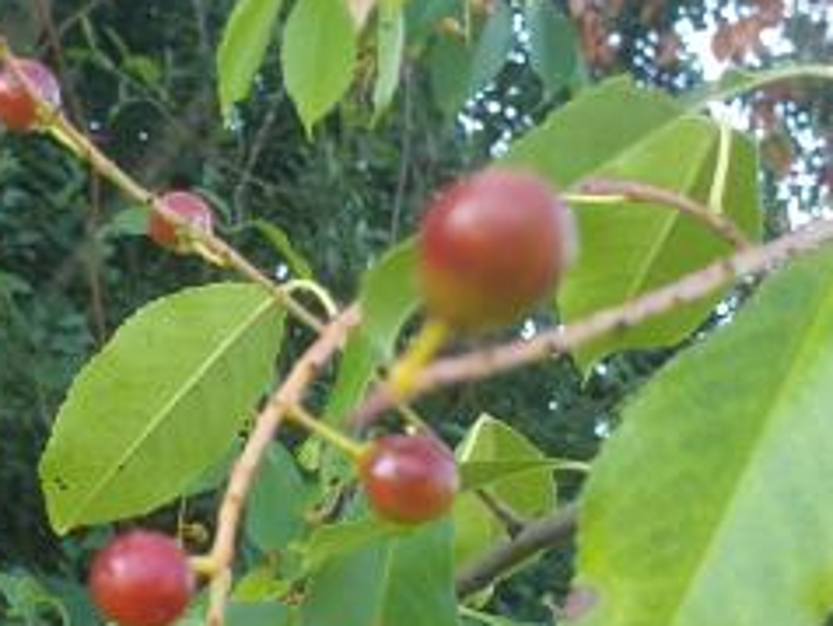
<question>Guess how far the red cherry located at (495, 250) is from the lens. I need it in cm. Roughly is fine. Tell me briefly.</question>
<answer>The camera is 18cm from the red cherry located at (495, 250).</answer>
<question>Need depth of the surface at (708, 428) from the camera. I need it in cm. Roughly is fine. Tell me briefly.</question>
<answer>20cm.</answer>
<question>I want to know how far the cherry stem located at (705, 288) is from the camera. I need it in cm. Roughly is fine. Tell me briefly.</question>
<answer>Estimated at 19cm.</answer>
